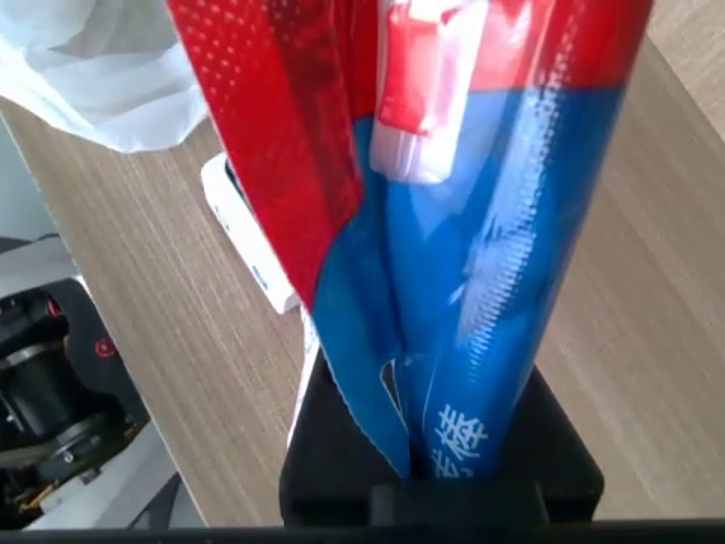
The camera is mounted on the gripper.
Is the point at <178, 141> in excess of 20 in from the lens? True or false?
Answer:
false
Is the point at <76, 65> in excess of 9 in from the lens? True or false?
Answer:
true
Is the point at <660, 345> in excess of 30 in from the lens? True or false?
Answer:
false
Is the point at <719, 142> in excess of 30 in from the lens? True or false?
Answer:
false
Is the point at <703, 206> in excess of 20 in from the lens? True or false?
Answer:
false
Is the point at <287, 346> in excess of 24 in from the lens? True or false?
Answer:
false
